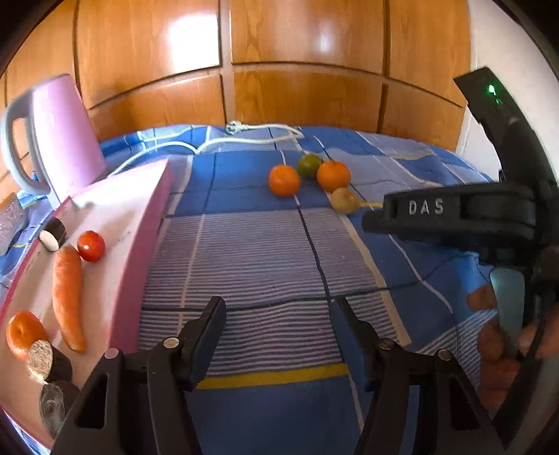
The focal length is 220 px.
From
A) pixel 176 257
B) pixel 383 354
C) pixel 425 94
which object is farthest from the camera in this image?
pixel 425 94

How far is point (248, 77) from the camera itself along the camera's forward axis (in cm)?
35.9

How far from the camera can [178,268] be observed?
0.148 meters

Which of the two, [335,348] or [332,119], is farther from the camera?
[332,119]

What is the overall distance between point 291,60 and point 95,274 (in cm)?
50.9

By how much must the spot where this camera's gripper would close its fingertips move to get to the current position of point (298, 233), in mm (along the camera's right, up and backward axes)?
(18, 43, -52)

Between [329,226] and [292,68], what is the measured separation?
405mm

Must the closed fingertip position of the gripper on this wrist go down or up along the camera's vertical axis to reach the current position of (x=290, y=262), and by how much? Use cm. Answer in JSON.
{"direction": "up", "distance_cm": 2.1}

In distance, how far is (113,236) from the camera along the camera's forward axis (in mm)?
171

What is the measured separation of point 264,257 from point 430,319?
12.9 cm

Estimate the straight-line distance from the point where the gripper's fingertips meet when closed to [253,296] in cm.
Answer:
1.5

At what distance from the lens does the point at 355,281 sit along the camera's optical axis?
0.141 meters

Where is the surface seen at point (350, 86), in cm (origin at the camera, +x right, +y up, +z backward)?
(17.4, 37.7, -39.3)

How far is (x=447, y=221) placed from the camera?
66 millimetres

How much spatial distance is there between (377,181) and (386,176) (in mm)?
34

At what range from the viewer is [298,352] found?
4.11 inches

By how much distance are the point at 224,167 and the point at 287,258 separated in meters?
0.178

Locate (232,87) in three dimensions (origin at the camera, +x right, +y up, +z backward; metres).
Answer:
(-0.100, 0.341, -0.371)

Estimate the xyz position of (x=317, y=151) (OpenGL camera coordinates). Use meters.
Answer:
(0.066, 0.152, -0.327)

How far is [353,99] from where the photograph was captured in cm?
41.6

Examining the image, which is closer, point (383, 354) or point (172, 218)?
point (383, 354)

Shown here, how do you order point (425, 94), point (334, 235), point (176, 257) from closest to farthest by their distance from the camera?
point (176, 257) → point (334, 235) → point (425, 94)

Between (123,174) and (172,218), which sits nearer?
(172,218)

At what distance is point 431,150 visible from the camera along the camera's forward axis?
0.386 m

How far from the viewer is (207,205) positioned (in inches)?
8.40

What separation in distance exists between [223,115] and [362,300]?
465 millimetres

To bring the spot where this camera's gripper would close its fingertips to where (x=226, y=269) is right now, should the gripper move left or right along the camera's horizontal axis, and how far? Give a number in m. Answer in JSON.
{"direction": "left", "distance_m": 0.036}
